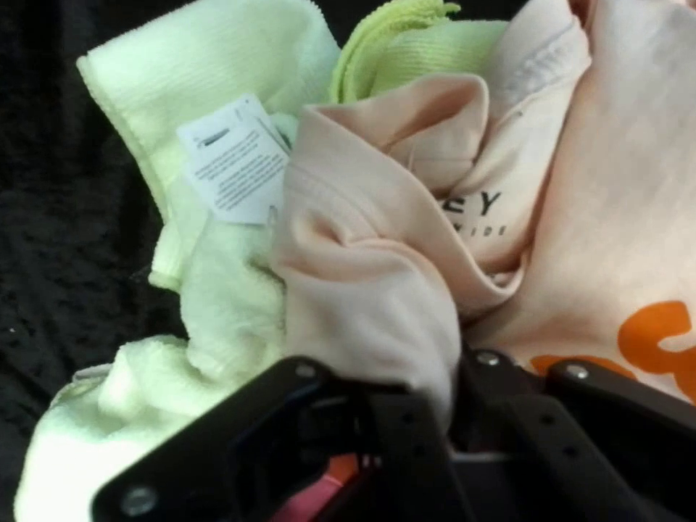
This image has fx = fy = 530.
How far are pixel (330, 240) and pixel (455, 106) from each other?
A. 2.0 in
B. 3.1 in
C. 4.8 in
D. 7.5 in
A

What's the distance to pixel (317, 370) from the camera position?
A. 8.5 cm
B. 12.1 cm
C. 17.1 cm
B

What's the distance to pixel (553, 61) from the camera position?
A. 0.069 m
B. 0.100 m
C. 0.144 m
C

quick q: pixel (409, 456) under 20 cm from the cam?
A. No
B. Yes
B

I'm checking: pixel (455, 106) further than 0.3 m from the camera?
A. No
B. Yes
A

